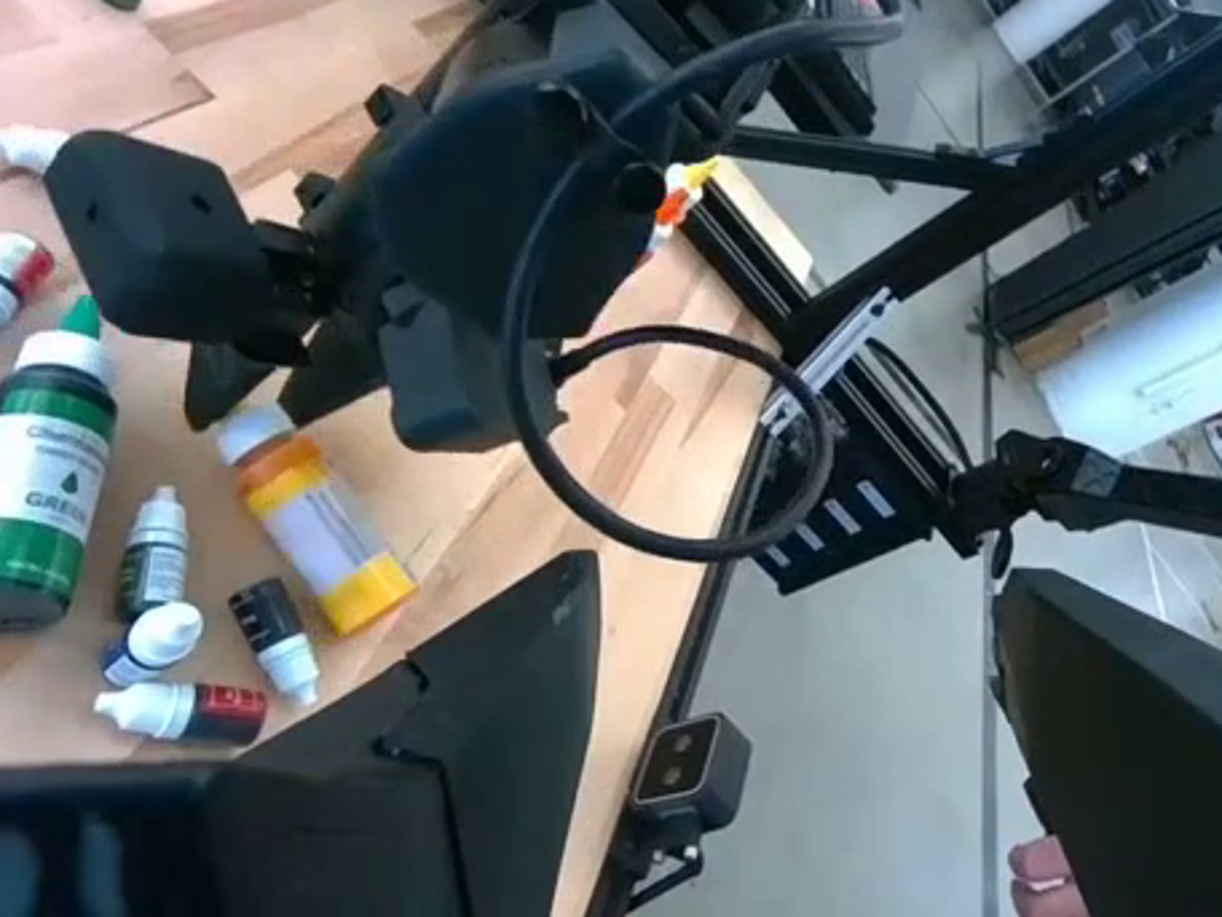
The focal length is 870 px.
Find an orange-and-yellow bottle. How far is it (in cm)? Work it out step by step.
Location: (296, 492)
Edges: (274, 539), (346, 488)
Span in the image = √((346 − 274)² + (539 − 488)²) = 88 px
True span ≈ 3.1 cm
Distance = focal length × true span / span in the image = 870 × 3.1 / 88 = 30.6 cm
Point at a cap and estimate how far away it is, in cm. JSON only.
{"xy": [253, 424], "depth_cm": 32.5}
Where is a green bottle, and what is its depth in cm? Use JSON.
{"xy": [9, 556], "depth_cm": 24.7}
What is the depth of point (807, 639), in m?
1.968
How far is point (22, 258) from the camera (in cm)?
30.1
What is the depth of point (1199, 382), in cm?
368.0
